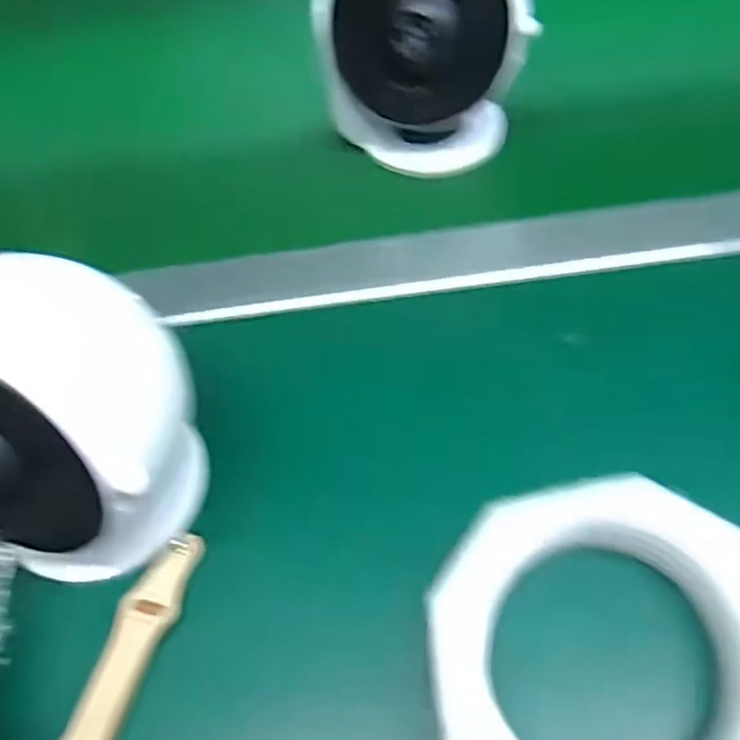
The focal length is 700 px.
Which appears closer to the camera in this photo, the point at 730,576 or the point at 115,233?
the point at 730,576

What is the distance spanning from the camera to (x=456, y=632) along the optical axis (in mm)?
236

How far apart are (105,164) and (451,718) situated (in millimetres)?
876

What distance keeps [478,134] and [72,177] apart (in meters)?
0.64

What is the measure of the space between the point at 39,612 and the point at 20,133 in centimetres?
69.7

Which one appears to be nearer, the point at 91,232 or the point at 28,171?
the point at 28,171

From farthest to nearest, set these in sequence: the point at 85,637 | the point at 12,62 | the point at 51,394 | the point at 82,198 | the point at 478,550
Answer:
the point at 82,198, the point at 12,62, the point at 85,637, the point at 478,550, the point at 51,394

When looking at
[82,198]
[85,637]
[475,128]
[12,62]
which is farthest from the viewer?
[82,198]

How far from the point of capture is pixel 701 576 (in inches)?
9.37

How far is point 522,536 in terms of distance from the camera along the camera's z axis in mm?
252

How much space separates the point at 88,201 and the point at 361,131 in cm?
61.9

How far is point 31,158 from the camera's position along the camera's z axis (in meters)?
0.84

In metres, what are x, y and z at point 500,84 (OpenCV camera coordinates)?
(0.071, -0.154, 0.372)

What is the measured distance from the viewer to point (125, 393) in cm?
24.0

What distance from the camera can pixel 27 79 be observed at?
81.3 cm

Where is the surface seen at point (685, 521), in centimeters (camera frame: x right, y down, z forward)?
(11.3, 5.4, 24.4)

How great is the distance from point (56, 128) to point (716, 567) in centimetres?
86.7

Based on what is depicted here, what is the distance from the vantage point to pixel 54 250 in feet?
2.91

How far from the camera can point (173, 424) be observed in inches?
10.46

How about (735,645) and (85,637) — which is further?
(85,637)

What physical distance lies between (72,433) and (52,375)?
1.9cm

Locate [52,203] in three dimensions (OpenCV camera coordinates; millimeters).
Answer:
(-385, -203, 874)

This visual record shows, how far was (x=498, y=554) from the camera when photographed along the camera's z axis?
249 mm
